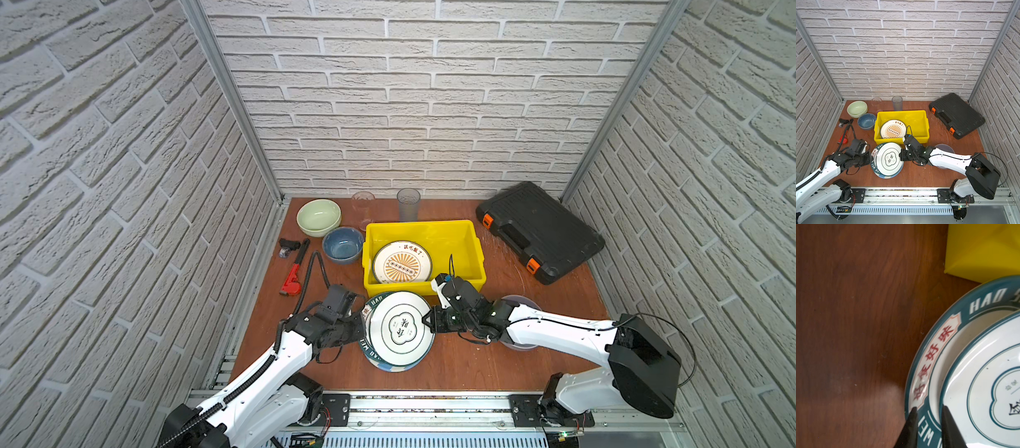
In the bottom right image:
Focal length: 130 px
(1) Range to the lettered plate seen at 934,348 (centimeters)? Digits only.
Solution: 10.3
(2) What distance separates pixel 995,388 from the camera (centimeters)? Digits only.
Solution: 10.7
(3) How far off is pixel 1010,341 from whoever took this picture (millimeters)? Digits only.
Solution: 92
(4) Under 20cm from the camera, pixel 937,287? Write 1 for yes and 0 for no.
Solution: 1
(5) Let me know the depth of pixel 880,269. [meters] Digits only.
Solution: 0.125
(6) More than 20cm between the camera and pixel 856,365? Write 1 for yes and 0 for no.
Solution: 0
